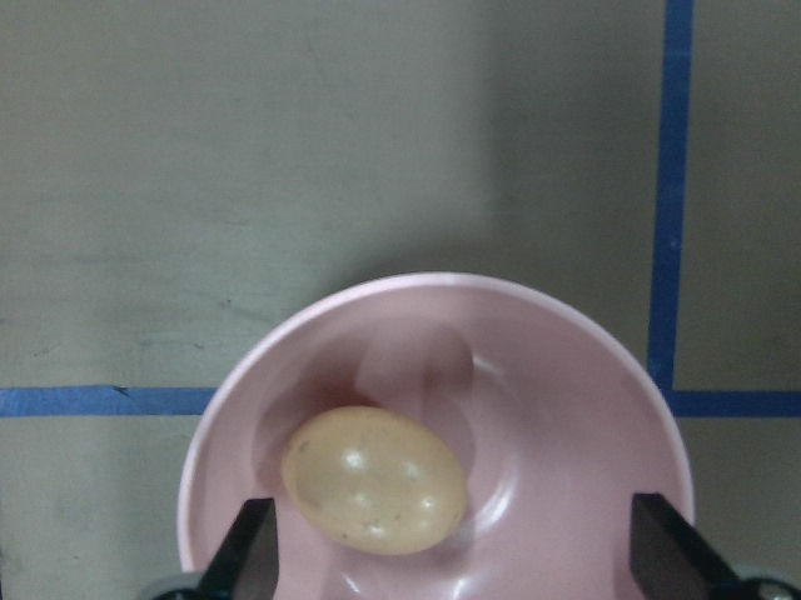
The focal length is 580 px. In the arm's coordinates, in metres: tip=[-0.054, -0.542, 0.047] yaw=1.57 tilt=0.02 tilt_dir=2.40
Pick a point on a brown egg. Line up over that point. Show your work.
Brown egg: at (376, 481)
Going straight down, the gripper lands at: (444, 487)
Gap right in the image ≈ -0.020 m
Gap up in the image ≈ 0.003 m
Image right, in the arm's axes = (cos(yaw), sin(yaw)) = (cos(1.57), sin(1.57)) = (0.001, 1.000)
Image up, in the arm's axes = (-sin(yaw), cos(yaw)) = (-1.000, 0.001)
Move = gap right × image right + gap up × image up = -0.020 × (0.001, 1.000) + 0.003 × (-1.000, 0.001) = (-0.003, -0.020) m
Goal = tip + move = (-0.054, -0.542) + (-0.003, -0.020) = (-0.057, -0.562) m
Distance to move = √((-0.003)² + (-0.020)²) = 0.02022 m
Already lined up (within 0.02 m)? 0.02022 ≥ 0.02, so no
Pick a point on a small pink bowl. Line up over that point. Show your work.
Small pink bowl: at (588, 375)
Going straight down, the gripper lands at: (444, 487)
Gap right in the image ≈ 0.040 m
Gap up in the image ≈ 0.036 m
Image right, in the arm's axes = (cos(yaw), sin(yaw)) = (cos(1.57), sin(1.57)) = (0.001, 1.000)
Image up, in the arm's axes = (-sin(yaw), cos(yaw)) = (-1.000, 0.001)
Move = gap right × image right + gap up × image up = 0.040 × (0.001, 1.000) + 0.036 × (-1.000, 0.001) = (-0.036, 0.040) m
Goal = tip + move = (-0.054, -0.542) + (-0.036, 0.040) = (-0.090, -0.502) m
Distance to move = √((-0.036)² + 0.040²) = 0.054 m
Already lined up (within 0.02 m)? 0.054 ≥ 0.02, so no
